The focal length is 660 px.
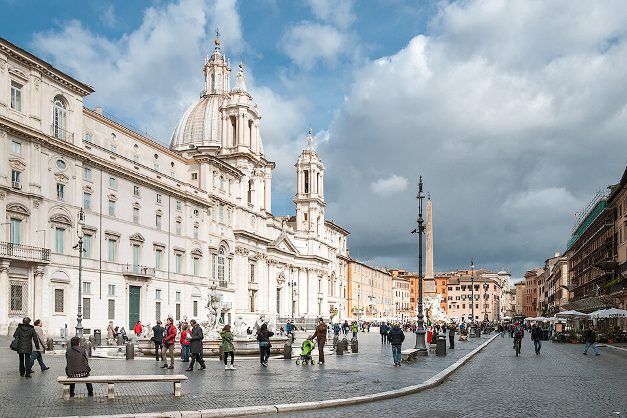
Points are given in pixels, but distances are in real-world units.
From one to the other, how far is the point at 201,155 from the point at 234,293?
16.3 metres

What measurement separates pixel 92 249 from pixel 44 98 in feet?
36.2

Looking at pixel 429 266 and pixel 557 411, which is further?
pixel 429 266

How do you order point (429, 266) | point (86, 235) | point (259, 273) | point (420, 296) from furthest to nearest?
point (259, 273) → point (429, 266) → point (86, 235) → point (420, 296)

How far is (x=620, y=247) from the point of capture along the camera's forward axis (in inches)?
1975

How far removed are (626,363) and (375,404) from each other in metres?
15.9

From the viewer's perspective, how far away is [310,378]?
1710cm

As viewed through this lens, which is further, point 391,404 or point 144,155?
point 144,155

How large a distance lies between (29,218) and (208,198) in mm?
25275

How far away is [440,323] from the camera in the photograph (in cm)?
6269

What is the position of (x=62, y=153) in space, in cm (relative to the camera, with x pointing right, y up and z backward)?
(-1662, 366, -4366)

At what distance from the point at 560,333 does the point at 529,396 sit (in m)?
43.3

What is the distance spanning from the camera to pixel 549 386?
15.9 metres

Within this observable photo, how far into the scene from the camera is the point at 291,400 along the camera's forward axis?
12.4 meters

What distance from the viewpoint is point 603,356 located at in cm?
2983

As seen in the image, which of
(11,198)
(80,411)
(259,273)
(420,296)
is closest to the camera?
(80,411)

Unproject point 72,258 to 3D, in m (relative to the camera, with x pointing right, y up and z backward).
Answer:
(-16.10, -3.29, -44.01)

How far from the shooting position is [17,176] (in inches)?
1563

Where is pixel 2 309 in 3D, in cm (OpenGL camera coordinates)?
(-1754, -565, -3717)

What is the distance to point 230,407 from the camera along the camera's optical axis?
1138cm

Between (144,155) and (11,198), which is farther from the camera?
(144,155)

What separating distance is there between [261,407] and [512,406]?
4.63 m

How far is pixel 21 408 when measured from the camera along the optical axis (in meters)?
11.1
